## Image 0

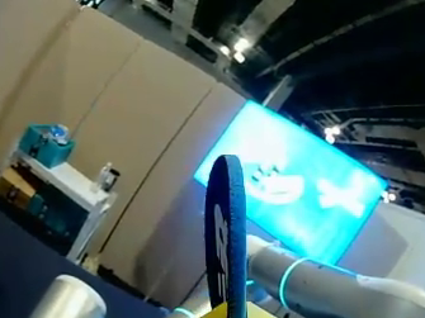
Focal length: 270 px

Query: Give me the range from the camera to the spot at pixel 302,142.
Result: 1.53 m.
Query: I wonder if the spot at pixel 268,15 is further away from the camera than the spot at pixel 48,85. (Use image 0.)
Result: Yes.
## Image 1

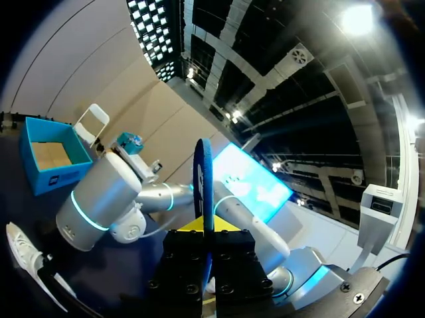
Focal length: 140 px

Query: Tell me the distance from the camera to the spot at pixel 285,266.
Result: 0.37 m.
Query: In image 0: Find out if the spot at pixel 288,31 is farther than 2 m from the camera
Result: Yes.
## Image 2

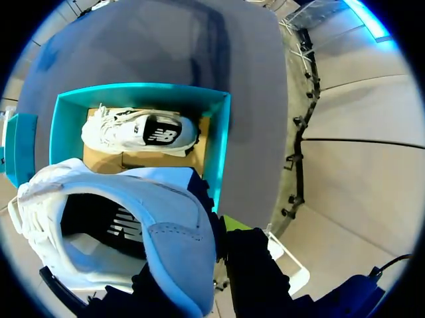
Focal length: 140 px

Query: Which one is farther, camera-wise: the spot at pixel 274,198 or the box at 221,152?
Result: The spot at pixel 274,198.
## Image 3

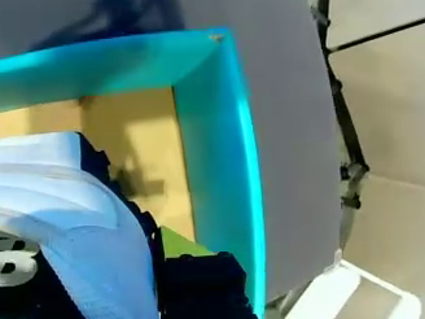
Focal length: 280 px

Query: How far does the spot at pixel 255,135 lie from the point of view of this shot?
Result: 0.33 m.
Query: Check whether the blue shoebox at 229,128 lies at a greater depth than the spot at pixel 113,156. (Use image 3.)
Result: No.
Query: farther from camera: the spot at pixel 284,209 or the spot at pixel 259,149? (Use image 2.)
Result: The spot at pixel 284,209.
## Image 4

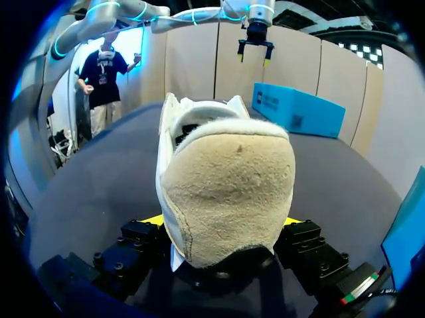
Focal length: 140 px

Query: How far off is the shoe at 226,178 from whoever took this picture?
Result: 0.05 m.
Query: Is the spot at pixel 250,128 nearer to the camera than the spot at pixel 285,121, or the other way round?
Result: The spot at pixel 250,128.
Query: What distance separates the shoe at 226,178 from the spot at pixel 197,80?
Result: 1.80 m.
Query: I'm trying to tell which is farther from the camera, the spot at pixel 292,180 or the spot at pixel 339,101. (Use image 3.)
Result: The spot at pixel 339,101.
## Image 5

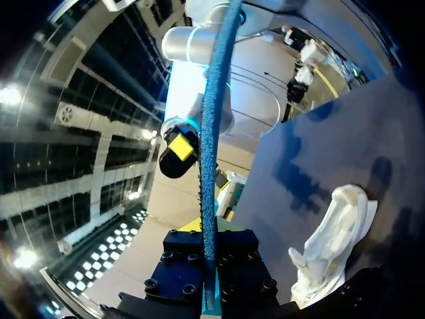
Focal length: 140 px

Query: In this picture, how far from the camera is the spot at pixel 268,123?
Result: 2.10 m.
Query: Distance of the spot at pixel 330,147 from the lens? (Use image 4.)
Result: 0.35 m.
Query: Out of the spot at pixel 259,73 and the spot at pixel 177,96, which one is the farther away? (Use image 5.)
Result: The spot at pixel 259,73.
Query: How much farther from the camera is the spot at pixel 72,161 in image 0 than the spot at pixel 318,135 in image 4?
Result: 1.57 m.
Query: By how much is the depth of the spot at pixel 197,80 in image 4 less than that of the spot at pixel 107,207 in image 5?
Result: 3.32 m.
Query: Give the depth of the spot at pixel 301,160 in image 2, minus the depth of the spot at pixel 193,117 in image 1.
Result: -1.06 m.
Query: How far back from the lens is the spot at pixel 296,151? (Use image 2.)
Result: 1.26 m.
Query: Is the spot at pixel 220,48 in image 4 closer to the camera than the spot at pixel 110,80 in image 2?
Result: No.
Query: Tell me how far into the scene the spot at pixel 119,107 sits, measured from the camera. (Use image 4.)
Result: 1.03 m.
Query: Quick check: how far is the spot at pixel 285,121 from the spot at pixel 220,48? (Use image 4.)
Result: 1.49 m.
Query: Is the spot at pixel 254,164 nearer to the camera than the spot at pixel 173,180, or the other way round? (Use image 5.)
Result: The spot at pixel 254,164.
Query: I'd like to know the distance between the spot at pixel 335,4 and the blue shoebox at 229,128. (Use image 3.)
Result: 1.41 m.
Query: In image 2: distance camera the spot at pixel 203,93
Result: 0.20 m.
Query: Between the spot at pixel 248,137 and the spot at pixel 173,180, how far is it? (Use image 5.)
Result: 1.44 m.
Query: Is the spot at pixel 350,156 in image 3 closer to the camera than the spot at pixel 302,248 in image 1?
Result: No.
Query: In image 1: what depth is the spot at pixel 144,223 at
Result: 0.27 m.
